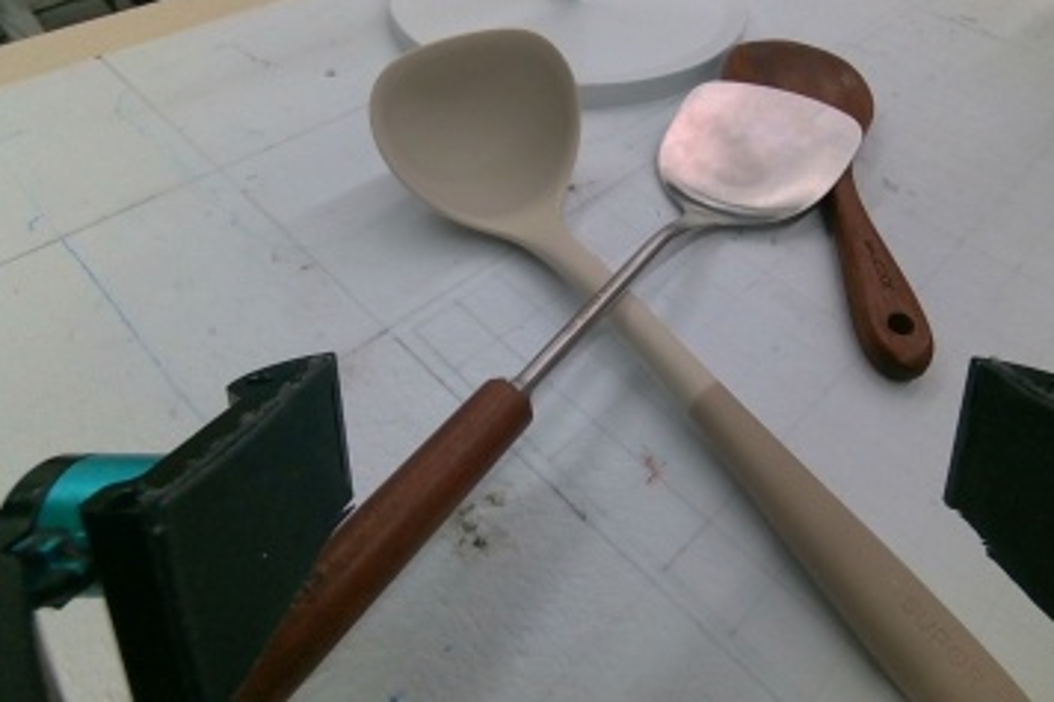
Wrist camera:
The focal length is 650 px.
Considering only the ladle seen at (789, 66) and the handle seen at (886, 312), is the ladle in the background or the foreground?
the background

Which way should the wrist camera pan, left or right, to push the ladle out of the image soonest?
left

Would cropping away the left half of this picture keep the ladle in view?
yes

